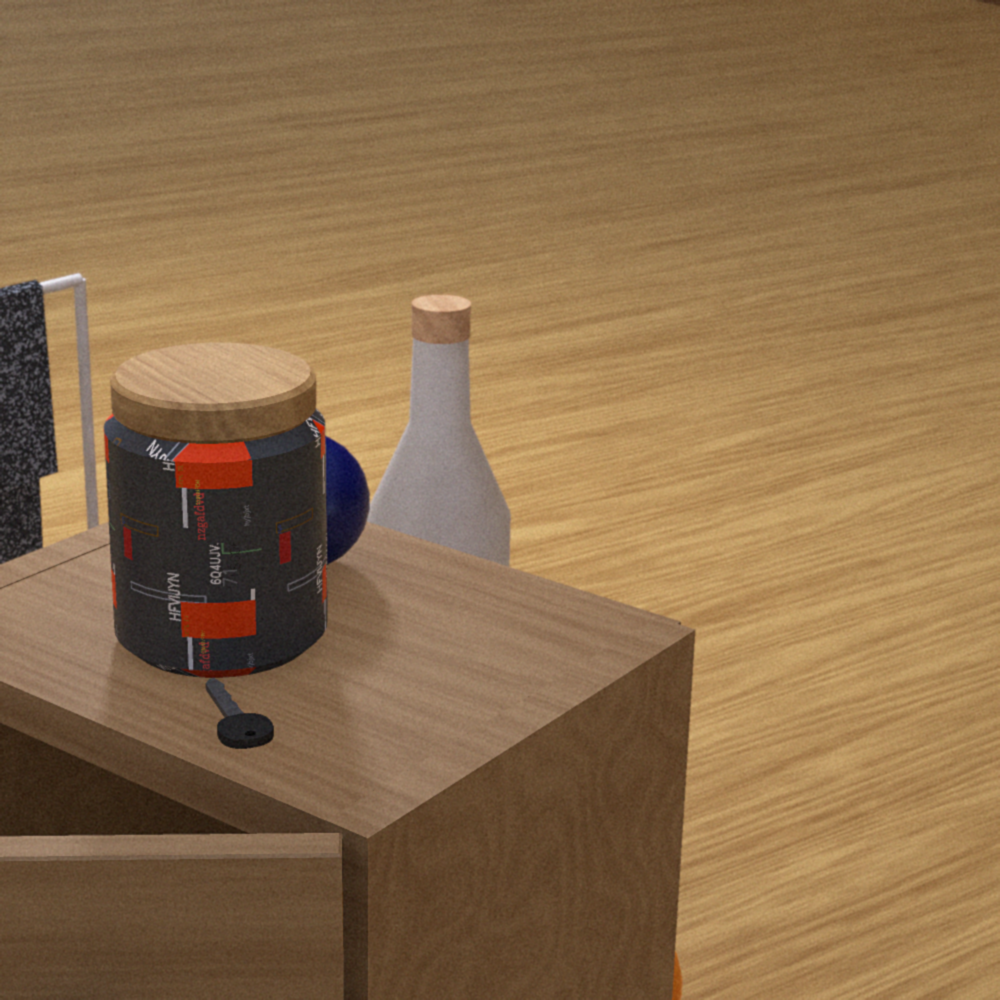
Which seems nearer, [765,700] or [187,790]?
[187,790]

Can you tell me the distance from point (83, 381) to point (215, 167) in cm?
151.8

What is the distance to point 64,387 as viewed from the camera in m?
1.825

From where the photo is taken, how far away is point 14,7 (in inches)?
151.64

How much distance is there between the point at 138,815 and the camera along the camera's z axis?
0.918 meters

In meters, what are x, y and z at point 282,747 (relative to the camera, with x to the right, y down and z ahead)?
(-0.075, 0.085, 0.702)

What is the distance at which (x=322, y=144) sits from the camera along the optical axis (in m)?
2.791

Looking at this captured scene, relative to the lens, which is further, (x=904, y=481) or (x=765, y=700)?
(x=904, y=481)

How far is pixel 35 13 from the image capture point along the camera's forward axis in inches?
149.23

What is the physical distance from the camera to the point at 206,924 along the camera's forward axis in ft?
2.118

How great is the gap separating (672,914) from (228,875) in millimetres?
259

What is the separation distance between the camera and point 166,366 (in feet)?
2.446

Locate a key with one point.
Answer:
(238, 722)

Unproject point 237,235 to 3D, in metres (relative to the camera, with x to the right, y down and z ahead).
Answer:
(-0.299, -0.301, 2.330)

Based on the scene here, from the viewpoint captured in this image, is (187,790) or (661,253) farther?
(661,253)

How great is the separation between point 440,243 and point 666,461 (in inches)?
28.06

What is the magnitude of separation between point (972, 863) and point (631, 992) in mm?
357

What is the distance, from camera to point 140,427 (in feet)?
2.355
